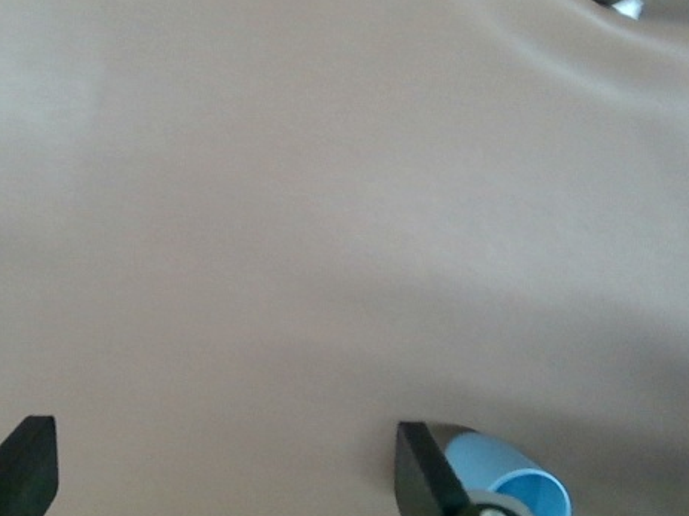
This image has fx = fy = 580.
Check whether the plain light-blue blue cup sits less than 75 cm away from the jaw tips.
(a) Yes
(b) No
(a) Yes

